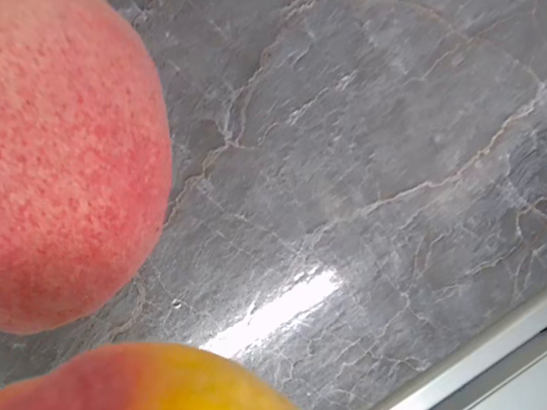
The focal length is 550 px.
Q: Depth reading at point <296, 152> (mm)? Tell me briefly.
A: Somewhere near 205 millimetres.
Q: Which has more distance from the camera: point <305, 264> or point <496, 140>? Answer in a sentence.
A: The farther one is point <496, 140>.
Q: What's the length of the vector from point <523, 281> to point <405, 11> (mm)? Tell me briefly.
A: Best guess: 107 millimetres.
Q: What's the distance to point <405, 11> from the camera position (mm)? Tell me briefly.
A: About 223 millimetres.
